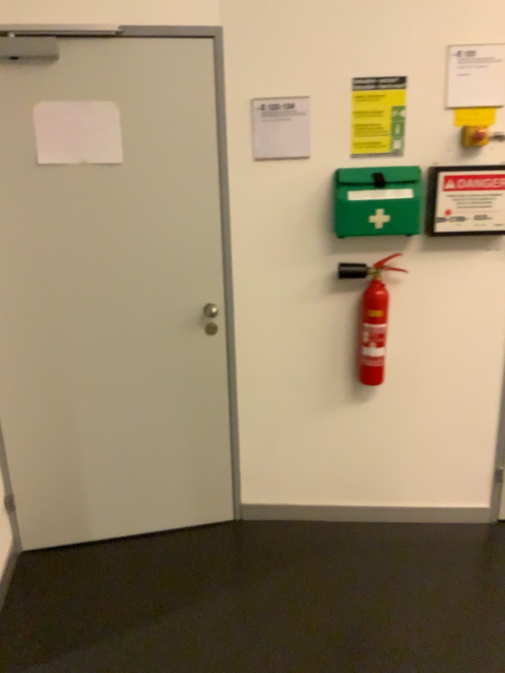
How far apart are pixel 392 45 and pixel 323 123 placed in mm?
352

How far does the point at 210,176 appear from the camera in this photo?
220cm

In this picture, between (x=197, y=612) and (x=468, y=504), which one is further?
(x=468, y=504)

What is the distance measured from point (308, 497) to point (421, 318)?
966 mm

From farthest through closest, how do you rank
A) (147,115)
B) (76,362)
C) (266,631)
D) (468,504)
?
(468,504) → (76,362) → (147,115) → (266,631)

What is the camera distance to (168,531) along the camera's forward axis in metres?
2.57

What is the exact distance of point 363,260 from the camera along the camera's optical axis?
2264 millimetres

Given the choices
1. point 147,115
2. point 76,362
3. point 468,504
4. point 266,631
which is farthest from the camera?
point 468,504

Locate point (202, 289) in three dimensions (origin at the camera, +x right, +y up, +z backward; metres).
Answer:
(-0.20, 0.16, -2.32)

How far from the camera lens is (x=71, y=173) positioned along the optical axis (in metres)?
2.16

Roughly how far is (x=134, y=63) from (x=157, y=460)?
162cm

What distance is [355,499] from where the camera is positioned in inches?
101

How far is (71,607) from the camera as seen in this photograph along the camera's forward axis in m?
2.10

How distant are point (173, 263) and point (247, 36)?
877 mm

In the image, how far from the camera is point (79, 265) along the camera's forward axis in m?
2.24

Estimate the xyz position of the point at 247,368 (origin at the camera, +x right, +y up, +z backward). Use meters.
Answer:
(-0.02, -0.17, -2.44)

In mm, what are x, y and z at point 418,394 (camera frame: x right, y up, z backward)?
(707, -276, -2402)

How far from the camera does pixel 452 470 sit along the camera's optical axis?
2492 mm

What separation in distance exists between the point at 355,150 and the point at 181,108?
0.67m

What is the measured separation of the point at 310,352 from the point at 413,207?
0.71 m

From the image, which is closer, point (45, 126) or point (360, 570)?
point (45, 126)

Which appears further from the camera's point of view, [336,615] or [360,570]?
[360,570]

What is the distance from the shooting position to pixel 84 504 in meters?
2.52
